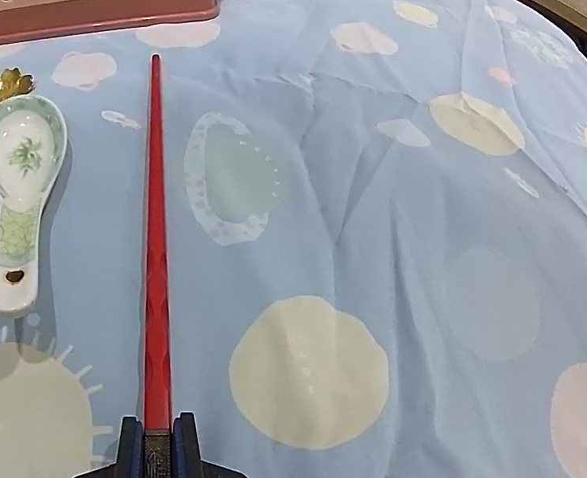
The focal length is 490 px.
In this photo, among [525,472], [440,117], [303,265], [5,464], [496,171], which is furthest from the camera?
[440,117]

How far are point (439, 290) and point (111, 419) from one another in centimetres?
11.1

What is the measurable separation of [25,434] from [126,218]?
0.084m

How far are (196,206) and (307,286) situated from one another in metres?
0.050

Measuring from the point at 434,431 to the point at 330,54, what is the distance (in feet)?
0.683

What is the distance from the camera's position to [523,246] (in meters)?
0.177

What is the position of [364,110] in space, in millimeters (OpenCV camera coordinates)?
(35, -60, 225)

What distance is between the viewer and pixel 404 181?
0.192m

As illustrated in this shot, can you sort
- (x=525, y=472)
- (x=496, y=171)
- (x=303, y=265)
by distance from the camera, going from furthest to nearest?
1. (x=496, y=171)
2. (x=303, y=265)
3. (x=525, y=472)

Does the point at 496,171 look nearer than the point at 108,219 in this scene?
No

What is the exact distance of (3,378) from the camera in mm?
119

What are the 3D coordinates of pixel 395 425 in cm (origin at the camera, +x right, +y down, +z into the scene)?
(3.1, 5.0, 12.9)

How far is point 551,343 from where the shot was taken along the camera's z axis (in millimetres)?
153

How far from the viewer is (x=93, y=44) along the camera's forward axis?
25.7cm

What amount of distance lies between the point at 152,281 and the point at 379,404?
0.255 ft

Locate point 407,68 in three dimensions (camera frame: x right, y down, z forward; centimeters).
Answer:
(6.9, -9.7, 26.6)

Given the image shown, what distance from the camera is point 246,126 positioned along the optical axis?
0.210 metres

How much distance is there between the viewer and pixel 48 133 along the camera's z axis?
0.183m

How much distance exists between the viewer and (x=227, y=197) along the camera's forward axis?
18.0 cm

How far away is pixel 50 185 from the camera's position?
0.542 feet

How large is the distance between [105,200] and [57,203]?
1.9 centimetres

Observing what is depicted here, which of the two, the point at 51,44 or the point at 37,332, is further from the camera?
the point at 51,44
